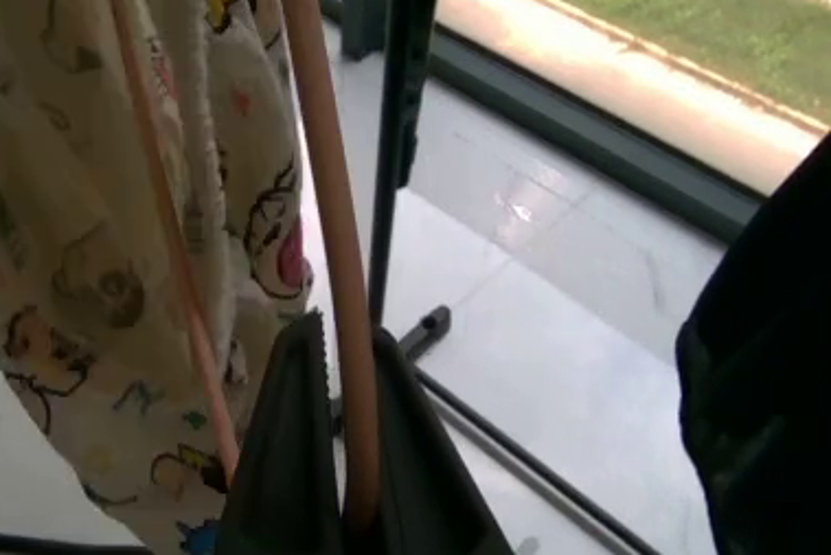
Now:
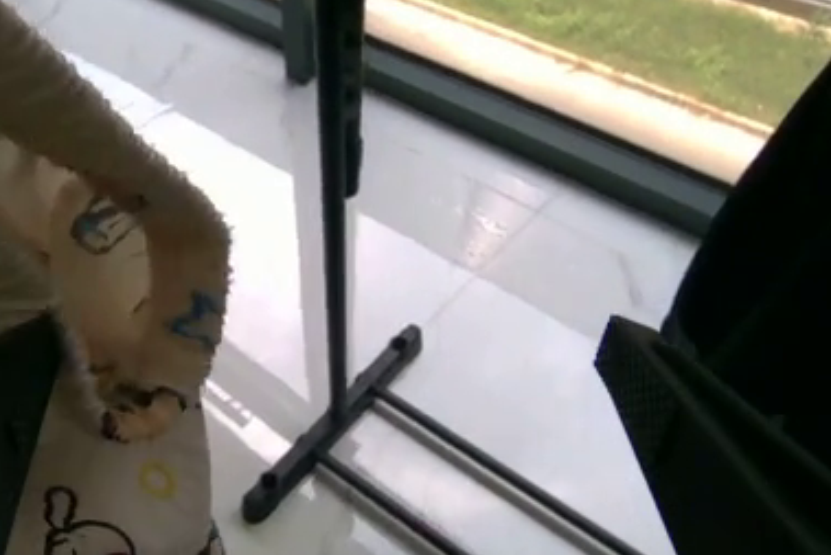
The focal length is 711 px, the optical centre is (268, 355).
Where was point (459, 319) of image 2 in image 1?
[488, 303]
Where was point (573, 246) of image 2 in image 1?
[604, 242]
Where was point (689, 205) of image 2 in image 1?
[720, 212]
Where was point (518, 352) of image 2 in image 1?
[541, 338]
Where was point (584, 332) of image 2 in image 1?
[605, 325]
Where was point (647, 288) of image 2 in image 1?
[671, 288]
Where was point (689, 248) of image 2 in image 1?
[714, 254]
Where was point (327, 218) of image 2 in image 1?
[377, 208]
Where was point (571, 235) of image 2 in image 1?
[603, 231]
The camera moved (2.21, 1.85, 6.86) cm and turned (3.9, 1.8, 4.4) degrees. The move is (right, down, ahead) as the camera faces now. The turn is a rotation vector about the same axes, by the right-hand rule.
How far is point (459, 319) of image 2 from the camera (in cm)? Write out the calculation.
Same point in image 1: (488, 303)
Lens distortion: small
Without the rotation = (488, 303) rotated by (-3.9, -1.8, -4.4) degrees = (460, 336)
Parallax in y = 336 - 319 = 17 px
Pixels from centre = 336 - 355 = -19 px
Depth = (focal length * move down - pixels from centre * move ahead) / parallax = (711 * 1.85 - (-19) * 6.86) / 17 = (1315.35 - (-130.34)) / 17 = 1445.69 / 17 = 85.0 cm
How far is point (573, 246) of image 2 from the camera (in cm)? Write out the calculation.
Same point in image 1: (604, 242)
Lens distortion: small
Without the rotation = (604, 242) rotated by (-3.9, -1.8, -4.4) degrees = (567, 268)
Parallax in y = 268 - 246 = 22 px
Pixels from centre = 268 - 355 = -87 px
Depth = (focal length * move down - pixels from centre * move ahead) / parallax = (711 * 1.85 - (-87) * 6.86) / 22 = (1315.35 - (-596.82)) / 22 = 1912.17 / 22 = 86.9 cm
